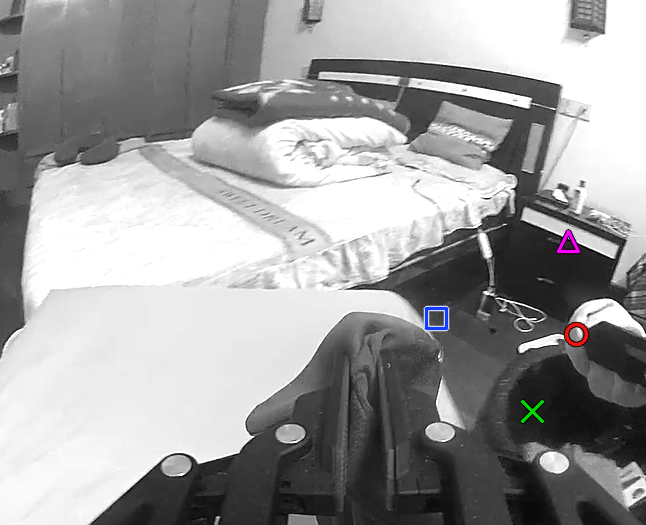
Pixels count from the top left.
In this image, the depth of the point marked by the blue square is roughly 1.39 meters.
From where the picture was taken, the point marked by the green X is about 0.39 meters away.
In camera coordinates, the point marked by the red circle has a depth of 0.14 meters.
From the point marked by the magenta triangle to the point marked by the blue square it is 0.65 meters.
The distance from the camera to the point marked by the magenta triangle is 1.28 meters.
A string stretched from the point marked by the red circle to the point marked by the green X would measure 0.33 meters.
